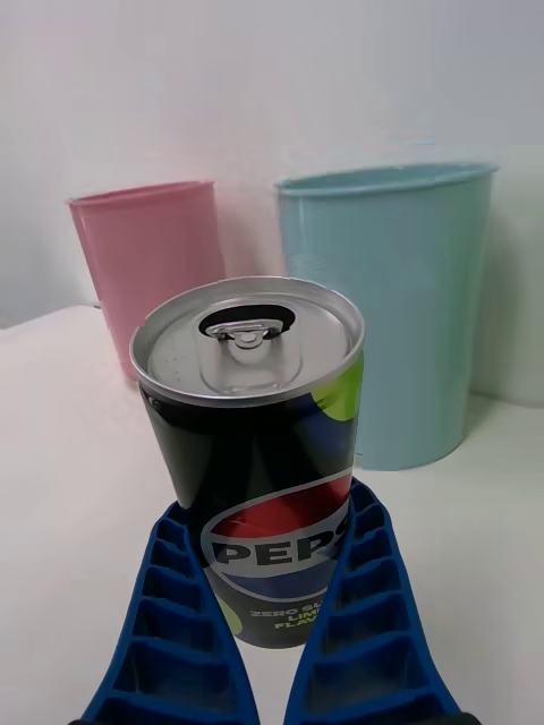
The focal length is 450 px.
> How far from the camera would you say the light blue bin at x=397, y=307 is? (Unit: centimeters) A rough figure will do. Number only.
30
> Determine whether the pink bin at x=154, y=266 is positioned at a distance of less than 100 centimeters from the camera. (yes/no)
yes
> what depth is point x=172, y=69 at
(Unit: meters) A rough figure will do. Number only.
0.51
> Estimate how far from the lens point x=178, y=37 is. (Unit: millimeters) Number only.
490
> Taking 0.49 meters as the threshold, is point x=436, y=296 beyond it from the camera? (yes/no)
no
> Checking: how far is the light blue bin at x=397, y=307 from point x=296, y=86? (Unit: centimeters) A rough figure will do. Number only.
27
